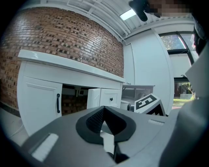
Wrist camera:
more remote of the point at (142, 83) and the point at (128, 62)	the point at (128, 62)
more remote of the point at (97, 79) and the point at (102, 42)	the point at (102, 42)
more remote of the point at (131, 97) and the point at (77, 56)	the point at (131, 97)
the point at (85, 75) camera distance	33.8 centimeters
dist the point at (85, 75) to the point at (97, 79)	10.7 centimeters
